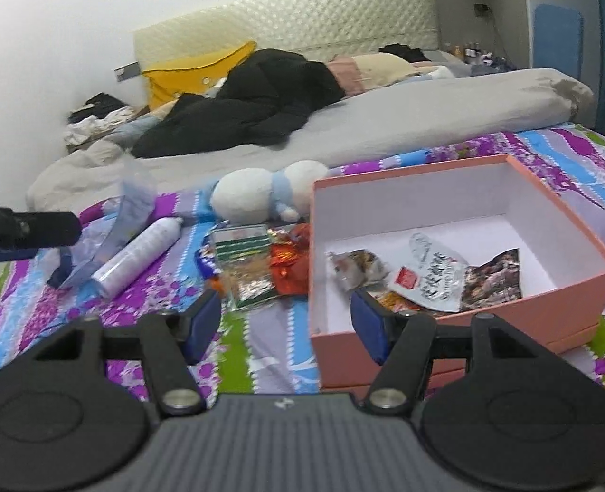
the salmon box seen at (584,294) z-depth = 271 mm
larger camera distance the point at (354,369) or the green-labelled packet seen at (244,246) = the green-labelled packet seen at (244,246)
d(the salmon box seen at (584,294), the point at (341,305)) = 314 mm
the point at (239,25) z distance from camera = 1683 mm
